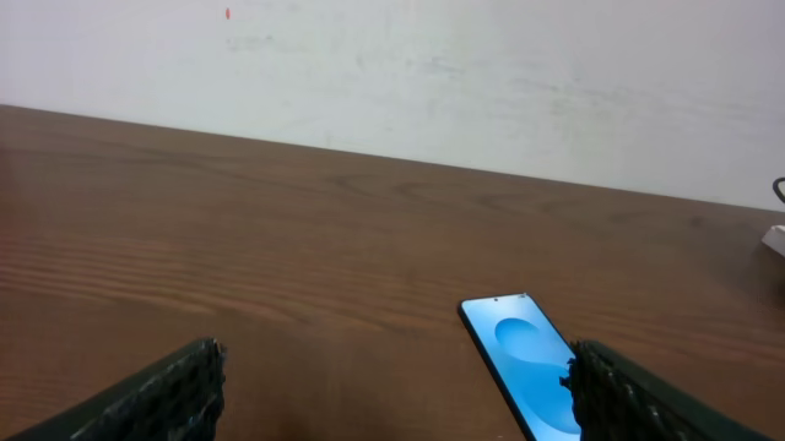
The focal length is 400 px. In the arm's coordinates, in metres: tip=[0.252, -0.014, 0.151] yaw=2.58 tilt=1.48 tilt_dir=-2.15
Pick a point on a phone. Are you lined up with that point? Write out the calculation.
Phone: at (521, 344)
Spot straight below the gripper: below the image
Error right in the image ≈ 0.127 m
Error up in the image ≈ 0.157 m
Image right, in the arm's axes = (cos(yaw), sin(yaw)) = (cos(2.58), sin(2.58)) = (-0.846, 0.533)
Image up, in the arm's axes = (-sin(yaw), cos(yaw)) = (-0.533, -0.846)
Move = error right × image right + error up × image up = 0.127 × (-0.846, 0.533) + 0.157 × (-0.533, -0.846) = (-0.191, -0.065) m
Goal = tip + move = (0.252, -0.014) + (-0.191, -0.065) = (0.061, -0.079) m
Distance to move = √((-0.191)² + (-0.065)²) = 0.202 m
Lined up (within 0.02 m)? 0.202 ≥ 0.02, so no
